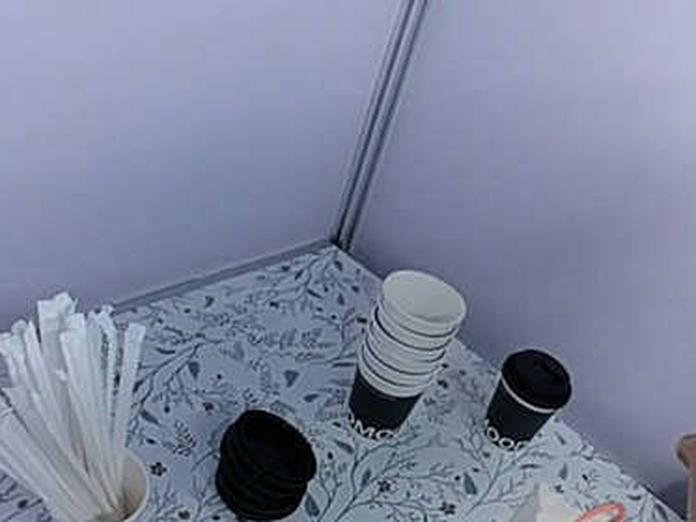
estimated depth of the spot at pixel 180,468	60.6 centimeters
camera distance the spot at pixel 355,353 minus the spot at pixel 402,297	21.4 centimeters
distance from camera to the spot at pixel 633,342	79.5 centimeters
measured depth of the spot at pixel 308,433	69.6 centimeters
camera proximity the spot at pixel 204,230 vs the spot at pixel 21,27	The spot at pixel 21,27
